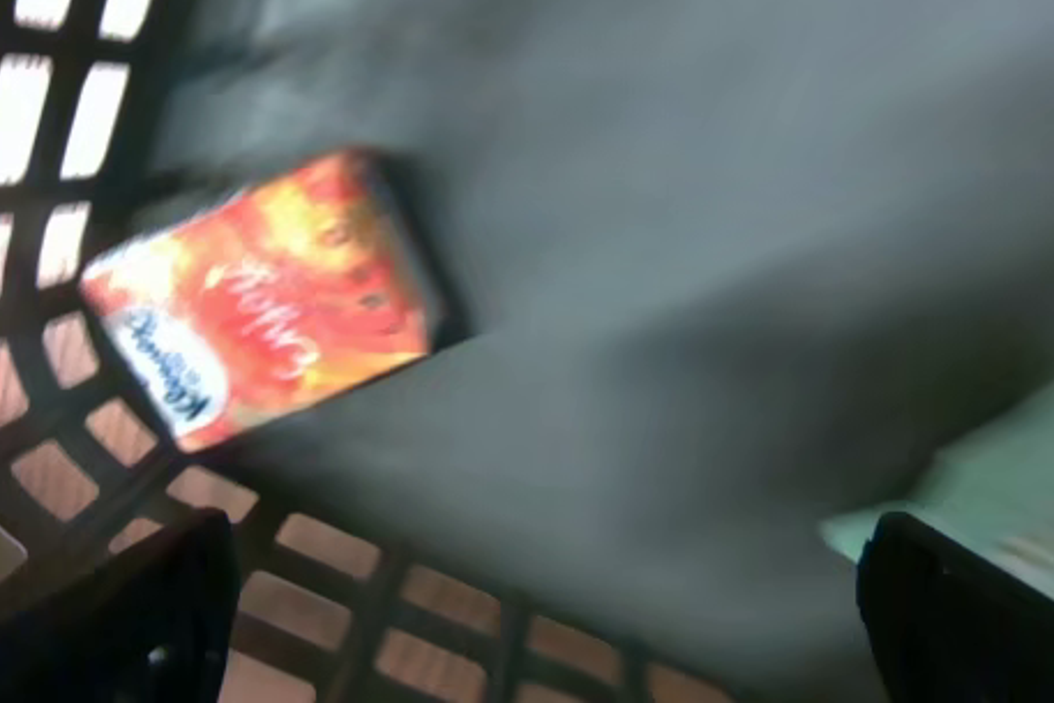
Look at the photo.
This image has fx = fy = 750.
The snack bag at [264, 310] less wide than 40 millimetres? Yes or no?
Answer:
no
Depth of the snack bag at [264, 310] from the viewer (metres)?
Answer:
approx. 0.180 metres
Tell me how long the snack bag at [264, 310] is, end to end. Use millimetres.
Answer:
approx. 74 millimetres
